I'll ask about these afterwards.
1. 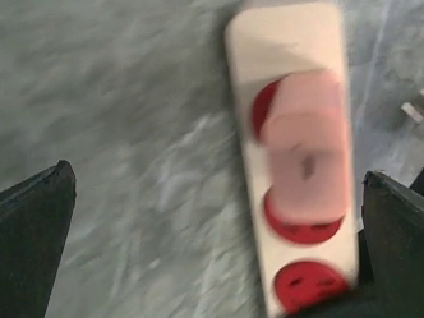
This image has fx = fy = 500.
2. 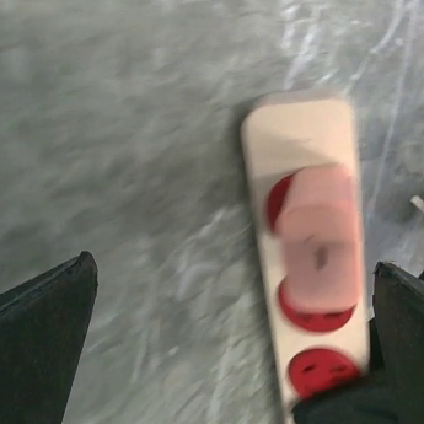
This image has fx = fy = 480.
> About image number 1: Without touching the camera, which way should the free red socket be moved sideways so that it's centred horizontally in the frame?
Left
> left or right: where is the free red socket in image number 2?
Right
